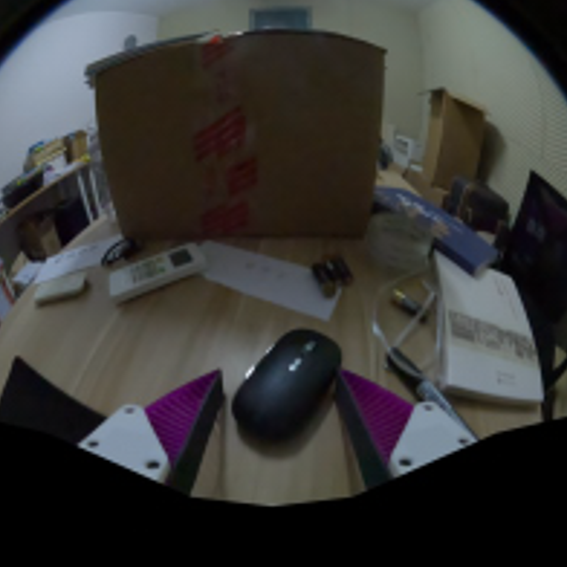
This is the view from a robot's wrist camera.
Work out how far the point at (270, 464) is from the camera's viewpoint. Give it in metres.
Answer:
0.146 m.
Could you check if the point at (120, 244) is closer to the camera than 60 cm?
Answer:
Yes.
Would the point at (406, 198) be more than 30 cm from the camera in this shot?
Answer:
Yes.
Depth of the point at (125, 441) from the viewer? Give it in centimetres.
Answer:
7.2 cm.
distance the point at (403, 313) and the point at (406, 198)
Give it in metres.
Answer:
0.341 m.
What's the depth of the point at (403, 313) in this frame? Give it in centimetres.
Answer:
26.6 cm.
